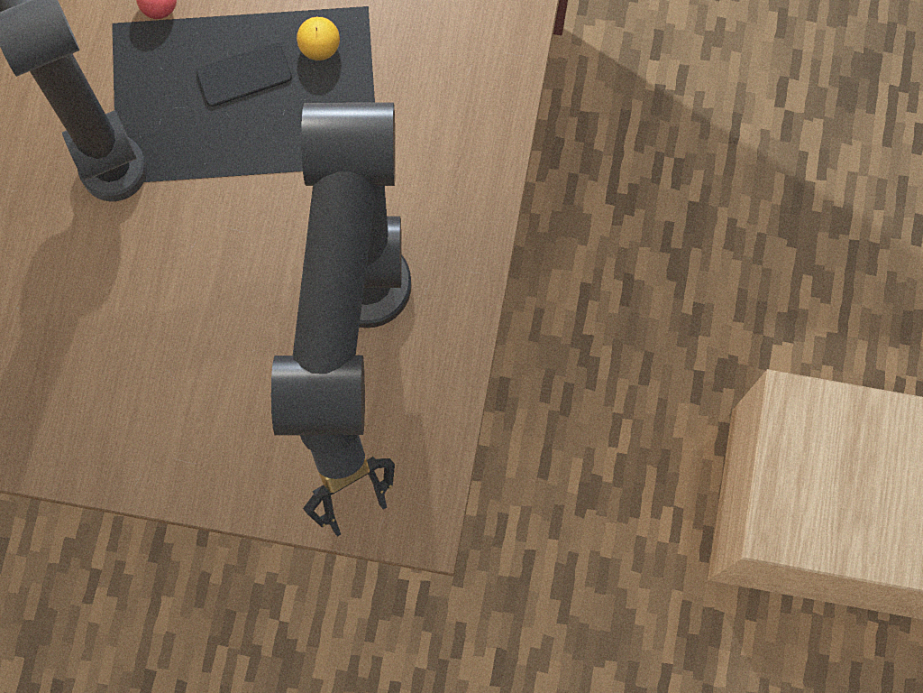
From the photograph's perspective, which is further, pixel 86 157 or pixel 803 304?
pixel 803 304

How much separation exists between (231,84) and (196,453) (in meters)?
0.62

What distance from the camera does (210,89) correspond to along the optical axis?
8.663ft

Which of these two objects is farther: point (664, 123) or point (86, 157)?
point (664, 123)

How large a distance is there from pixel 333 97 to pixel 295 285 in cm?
32.9

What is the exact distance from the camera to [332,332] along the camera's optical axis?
207.9 cm

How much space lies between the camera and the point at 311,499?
7.334 feet

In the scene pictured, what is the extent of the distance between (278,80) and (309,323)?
2.310 feet

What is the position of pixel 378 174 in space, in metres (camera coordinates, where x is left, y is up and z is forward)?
(0.108, 0.222, 2.061)

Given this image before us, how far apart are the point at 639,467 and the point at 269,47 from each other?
4.132 feet

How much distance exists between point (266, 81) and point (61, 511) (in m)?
1.17

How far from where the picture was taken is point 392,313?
8.288 ft

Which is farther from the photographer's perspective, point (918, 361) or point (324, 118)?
point (918, 361)

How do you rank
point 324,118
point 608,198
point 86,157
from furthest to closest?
point 608,198 → point 86,157 → point 324,118

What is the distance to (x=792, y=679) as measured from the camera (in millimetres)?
3279

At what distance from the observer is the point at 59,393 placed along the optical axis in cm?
252.2

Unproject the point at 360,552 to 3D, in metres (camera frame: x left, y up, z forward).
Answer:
(0.157, -0.319, 2.466)

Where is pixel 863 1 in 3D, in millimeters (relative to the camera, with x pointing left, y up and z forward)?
(-924, 791, 3653)

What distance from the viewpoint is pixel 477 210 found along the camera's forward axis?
2604 mm

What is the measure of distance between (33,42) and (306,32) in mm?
647

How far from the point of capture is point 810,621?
330.8cm

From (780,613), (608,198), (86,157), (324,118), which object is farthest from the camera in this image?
(608,198)

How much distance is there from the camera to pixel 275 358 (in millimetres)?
2110
